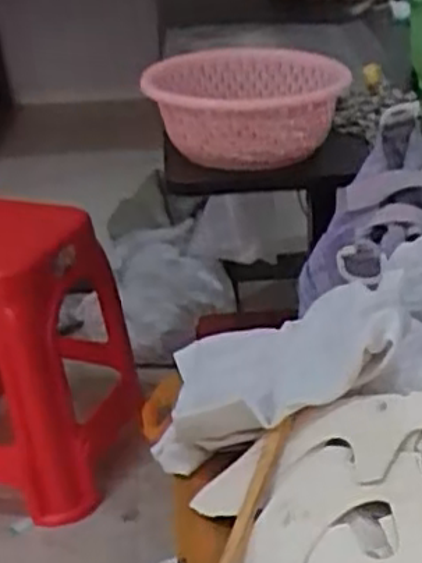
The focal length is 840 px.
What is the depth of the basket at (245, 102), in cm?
93.7
